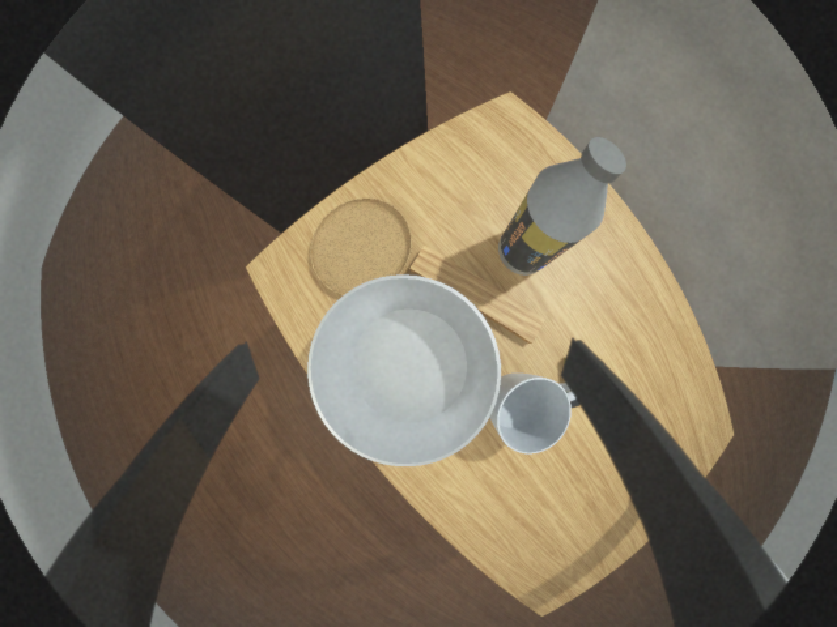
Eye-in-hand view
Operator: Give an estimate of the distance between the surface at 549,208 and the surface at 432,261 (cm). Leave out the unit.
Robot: 16.7
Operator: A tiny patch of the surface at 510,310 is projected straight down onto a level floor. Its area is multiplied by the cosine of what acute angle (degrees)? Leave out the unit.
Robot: 0
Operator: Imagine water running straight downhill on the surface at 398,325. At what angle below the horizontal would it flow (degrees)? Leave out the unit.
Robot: 0
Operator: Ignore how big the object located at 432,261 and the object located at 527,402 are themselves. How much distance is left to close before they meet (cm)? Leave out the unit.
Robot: 3.7
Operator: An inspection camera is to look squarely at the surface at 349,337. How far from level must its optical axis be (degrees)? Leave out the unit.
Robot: 24
